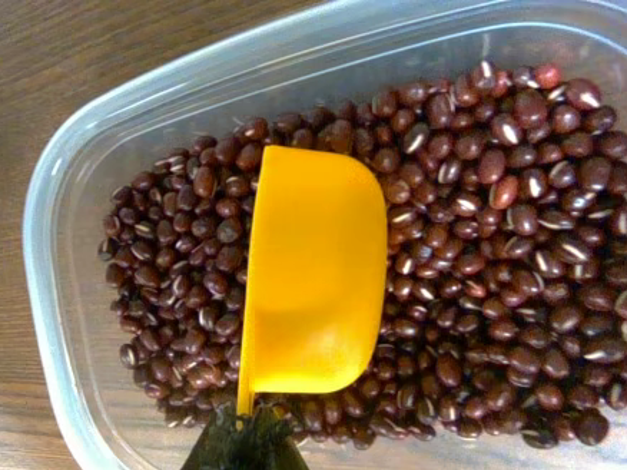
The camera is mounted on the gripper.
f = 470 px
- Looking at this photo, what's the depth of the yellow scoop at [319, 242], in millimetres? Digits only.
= 98
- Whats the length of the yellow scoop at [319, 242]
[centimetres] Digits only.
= 5.5
